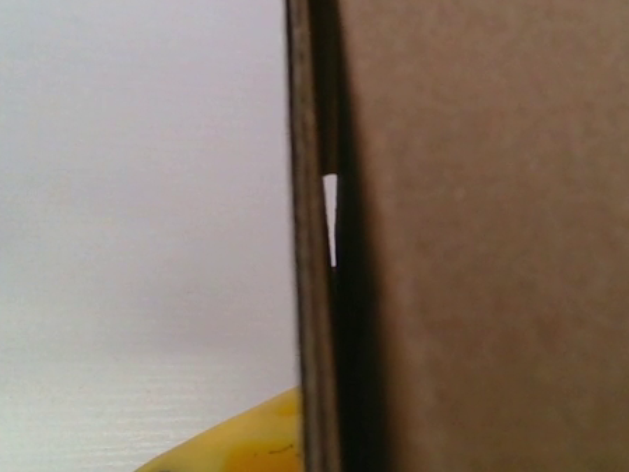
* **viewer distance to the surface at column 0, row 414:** 0.190 m
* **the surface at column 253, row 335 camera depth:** 0.221 m
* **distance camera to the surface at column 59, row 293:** 0.203 m
